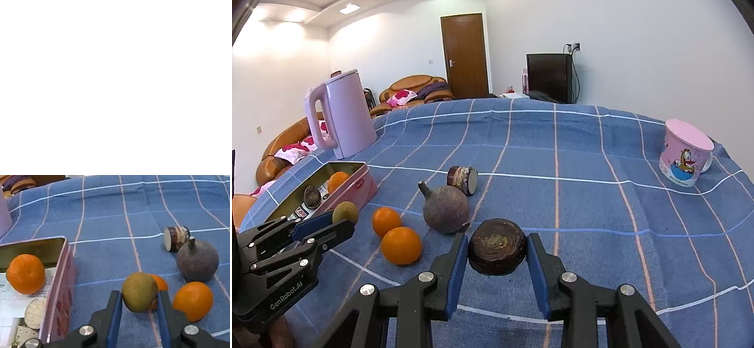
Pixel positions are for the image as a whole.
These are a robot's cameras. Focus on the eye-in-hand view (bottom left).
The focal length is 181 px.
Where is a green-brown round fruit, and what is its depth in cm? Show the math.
Position in the image: (139, 291)
Edge pixels: (135, 272), (144, 311)
Size in the image = √((144 − 135)² + (311 − 272)²) = 40 px
Actual size ≈ 2.7 cm
Distance from the camera = focal length × actual size ÷ size in the image = 181 × 2.7 ÷ 40 = 12.2 cm
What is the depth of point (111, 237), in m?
0.28
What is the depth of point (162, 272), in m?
0.22
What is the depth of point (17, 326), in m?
0.14
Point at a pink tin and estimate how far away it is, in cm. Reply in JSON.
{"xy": [61, 284], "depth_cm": 15.6}
